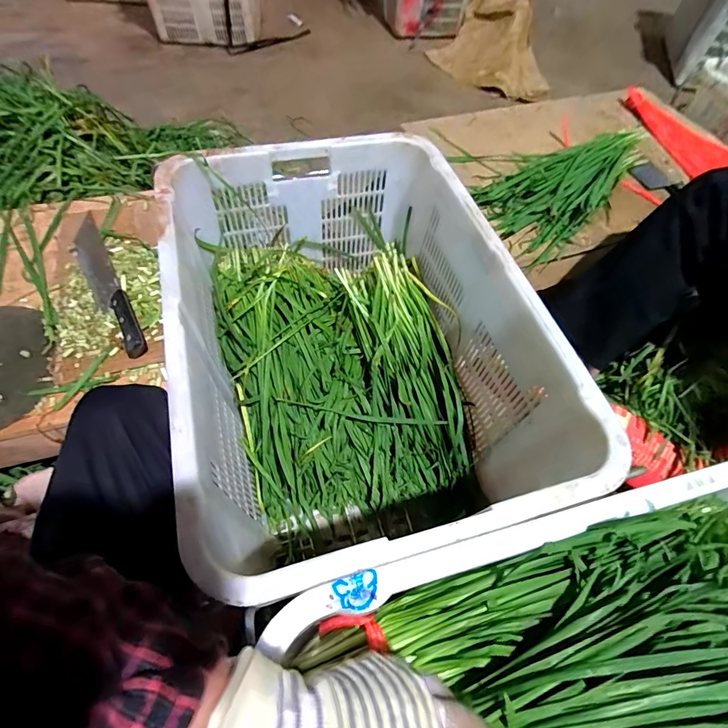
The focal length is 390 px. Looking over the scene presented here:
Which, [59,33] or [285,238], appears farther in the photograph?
[59,33]

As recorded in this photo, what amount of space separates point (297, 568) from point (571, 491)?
0.907ft

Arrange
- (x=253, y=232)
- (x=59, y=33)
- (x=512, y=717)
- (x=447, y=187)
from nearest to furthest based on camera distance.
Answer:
(x=512, y=717) → (x=447, y=187) → (x=253, y=232) → (x=59, y=33)

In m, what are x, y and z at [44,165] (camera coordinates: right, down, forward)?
(-0.575, -0.354, 0.724)

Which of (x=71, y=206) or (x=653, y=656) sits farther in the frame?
(x=71, y=206)

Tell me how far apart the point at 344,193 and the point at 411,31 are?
1226mm

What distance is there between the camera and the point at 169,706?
0.620 ft

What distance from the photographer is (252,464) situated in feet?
2.109

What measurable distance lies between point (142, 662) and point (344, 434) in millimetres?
484

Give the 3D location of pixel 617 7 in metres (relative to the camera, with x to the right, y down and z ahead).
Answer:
(1.010, -1.413, 1.691)

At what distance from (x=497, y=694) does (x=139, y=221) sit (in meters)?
0.802

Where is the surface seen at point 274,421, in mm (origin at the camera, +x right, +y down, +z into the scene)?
(-151, 99, 648)

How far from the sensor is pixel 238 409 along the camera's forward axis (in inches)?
27.13

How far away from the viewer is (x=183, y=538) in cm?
33.7

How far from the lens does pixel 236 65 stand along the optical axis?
1.503 metres

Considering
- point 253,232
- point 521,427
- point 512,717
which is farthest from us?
point 253,232

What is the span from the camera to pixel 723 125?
3.037 feet

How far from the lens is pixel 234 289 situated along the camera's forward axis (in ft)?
2.333

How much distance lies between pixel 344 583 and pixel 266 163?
0.634 m

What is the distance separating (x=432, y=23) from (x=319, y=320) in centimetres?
146.3

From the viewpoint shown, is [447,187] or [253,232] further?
[253,232]

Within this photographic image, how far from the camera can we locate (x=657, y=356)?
701 mm

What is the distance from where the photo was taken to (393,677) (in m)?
0.233
